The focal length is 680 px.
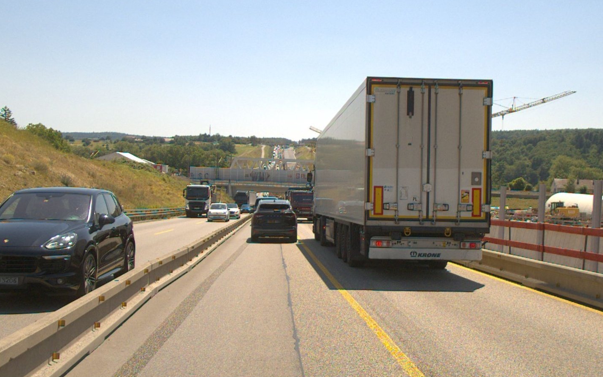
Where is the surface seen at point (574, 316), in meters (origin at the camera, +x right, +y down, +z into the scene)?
(3.83, 1.72, 9.64)

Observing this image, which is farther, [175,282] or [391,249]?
[391,249]

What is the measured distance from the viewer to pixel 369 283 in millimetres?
13217

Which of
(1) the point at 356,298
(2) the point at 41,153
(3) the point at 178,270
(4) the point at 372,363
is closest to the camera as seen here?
(4) the point at 372,363

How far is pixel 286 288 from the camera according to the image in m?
12.1

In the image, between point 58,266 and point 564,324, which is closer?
point 564,324

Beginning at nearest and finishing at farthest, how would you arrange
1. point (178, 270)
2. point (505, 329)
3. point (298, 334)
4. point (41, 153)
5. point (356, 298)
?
1. point (298, 334)
2. point (505, 329)
3. point (356, 298)
4. point (178, 270)
5. point (41, 153)

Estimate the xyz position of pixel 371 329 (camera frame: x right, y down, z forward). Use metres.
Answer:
(0.85, 1.63, 8.26)

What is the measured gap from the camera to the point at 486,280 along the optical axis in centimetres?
1397

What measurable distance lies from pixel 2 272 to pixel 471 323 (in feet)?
21.8

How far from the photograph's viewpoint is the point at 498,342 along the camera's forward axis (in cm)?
769

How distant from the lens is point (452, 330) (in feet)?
27.8

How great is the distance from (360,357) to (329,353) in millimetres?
320

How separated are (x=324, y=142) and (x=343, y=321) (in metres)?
16.0

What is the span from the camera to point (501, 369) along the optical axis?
6.53m

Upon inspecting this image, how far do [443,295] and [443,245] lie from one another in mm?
2261

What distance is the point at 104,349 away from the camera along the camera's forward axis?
6855 millimetres

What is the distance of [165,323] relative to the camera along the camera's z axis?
8546mm

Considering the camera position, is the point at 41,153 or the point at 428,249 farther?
the point at 41,153

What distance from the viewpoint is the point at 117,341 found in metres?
7.34

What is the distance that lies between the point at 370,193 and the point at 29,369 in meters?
9.18

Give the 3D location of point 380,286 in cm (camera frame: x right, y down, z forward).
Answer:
(149, 177, 1297)

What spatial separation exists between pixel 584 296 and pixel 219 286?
6.17 metres
